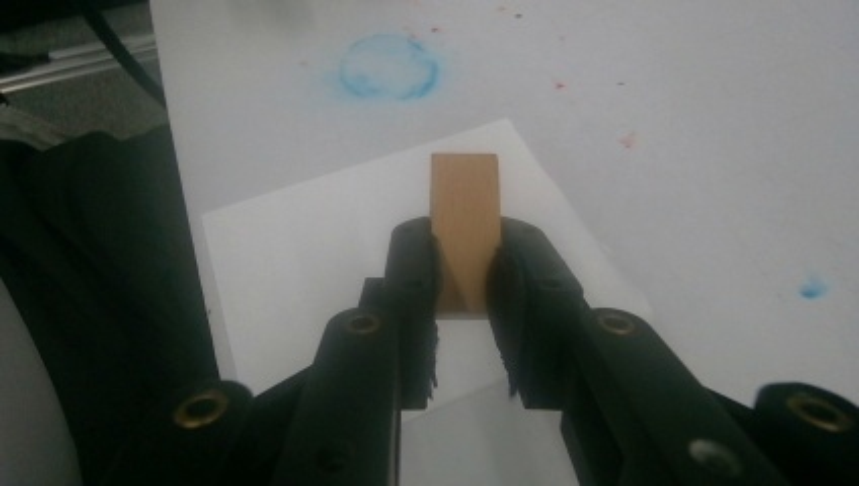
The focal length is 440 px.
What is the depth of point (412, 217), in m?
0.18
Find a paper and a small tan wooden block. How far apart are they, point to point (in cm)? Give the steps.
Paper: at (304, 252), depth ≈ 17.5 cm
Small tan wooden block: at (464, 203), depth ≈ 9.8 cm
Difference across the image ≈ 5.9 cm
Depth difference = 17.5 − 9.8 = 7.7 cm
Total distance = √(difference across the image² + depth difference²) = √(5.9² + 7.7²) = 9.7 cm
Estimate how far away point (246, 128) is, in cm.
20.0
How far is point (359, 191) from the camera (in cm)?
18.8
